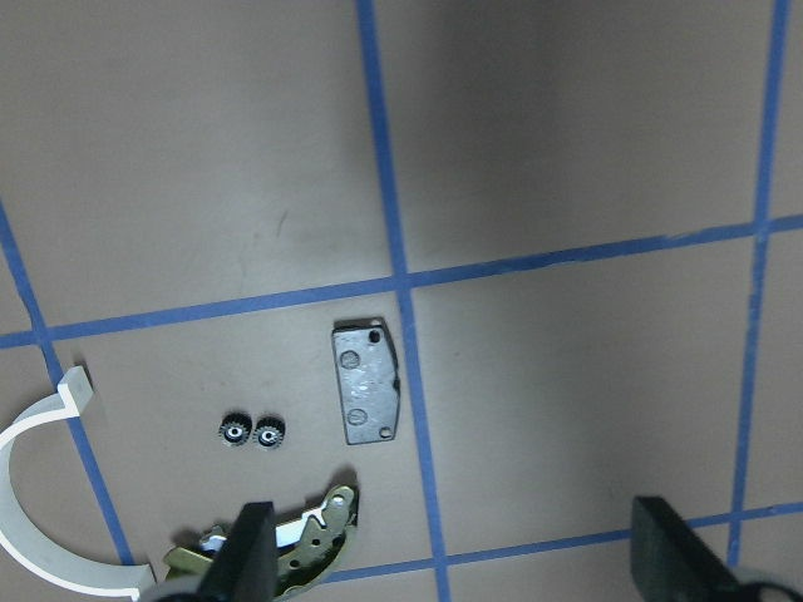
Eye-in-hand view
How far is the fingertip position from the small black bearing gear near (x=235, y=427)? Answer in a sentence.
The straight-line distance between the gripper tips and the small black bearing gear near (x=235, y=427) is 28.3 centimeters.
